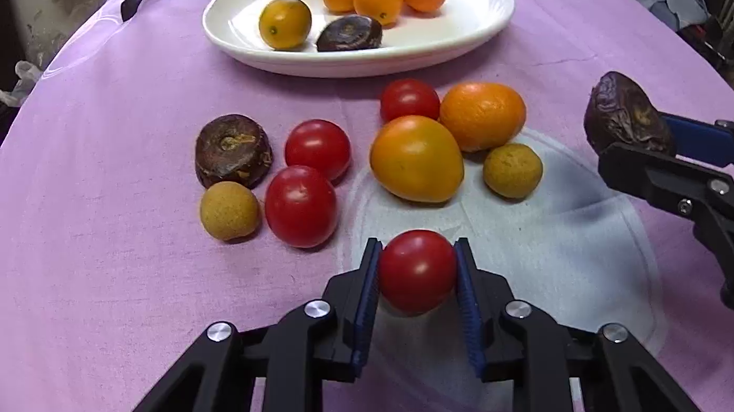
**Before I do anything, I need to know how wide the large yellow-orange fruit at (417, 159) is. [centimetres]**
approx. 4.1 cm

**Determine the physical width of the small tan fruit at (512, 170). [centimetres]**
approx. 2.8 cm

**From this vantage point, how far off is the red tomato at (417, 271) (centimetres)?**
approx. 10.2 cm

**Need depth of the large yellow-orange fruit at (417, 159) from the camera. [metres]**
approx. 0.129 m

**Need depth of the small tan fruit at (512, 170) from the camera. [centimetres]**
approx. 14.1 cm

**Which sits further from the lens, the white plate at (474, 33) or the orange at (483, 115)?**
the white plate

